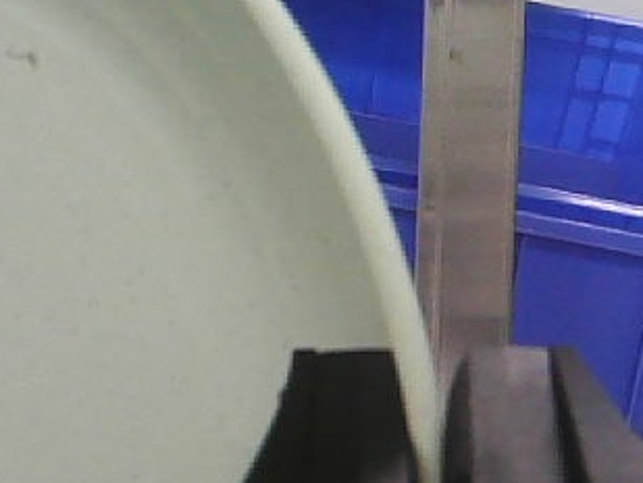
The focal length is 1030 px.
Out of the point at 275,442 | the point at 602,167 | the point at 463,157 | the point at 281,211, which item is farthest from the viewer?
the point at 602,167

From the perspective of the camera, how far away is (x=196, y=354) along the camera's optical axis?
148mm

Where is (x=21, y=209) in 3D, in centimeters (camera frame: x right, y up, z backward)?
(-4.3, 0.5, -15.7)

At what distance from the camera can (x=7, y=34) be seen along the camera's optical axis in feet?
0.511

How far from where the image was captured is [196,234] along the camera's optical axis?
0.147m

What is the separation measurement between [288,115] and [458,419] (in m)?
0.045

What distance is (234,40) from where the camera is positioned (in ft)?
0.423

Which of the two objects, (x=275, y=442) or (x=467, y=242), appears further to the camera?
(x=467, y=242)

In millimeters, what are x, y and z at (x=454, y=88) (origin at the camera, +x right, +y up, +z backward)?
(84, 97, -645)

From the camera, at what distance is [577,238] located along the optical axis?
0.722 meters

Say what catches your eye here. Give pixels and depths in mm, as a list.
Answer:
- plate (40, 215): 156 mm

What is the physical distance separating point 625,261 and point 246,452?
63.0 cm

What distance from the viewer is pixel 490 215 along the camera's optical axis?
64.7 cm

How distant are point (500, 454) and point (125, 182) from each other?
76mm

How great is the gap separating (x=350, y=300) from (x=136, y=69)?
4.6cm

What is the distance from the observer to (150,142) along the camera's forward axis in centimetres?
14.9

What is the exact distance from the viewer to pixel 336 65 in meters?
1.232

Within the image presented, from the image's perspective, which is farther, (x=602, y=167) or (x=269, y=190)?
(x=602, y=167)
